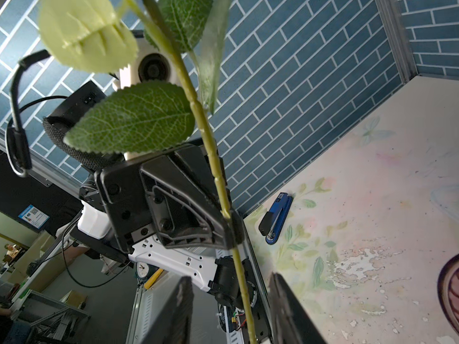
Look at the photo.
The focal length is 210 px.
Q1. Is the gripper going to be short of the stem @ [221, 187] even after moving 20 millimeters in the direction it points? Reply YES or NO.
A1. YES

Q2. Side offset from my fingertips to the stem @ [221, 187] (millimetres)? Roughly is fine.
A2. left: 2

Q3. Operator here: in the gripper camera, should I jog up or down to aim at the stem @ [221, 187]?
A3. up

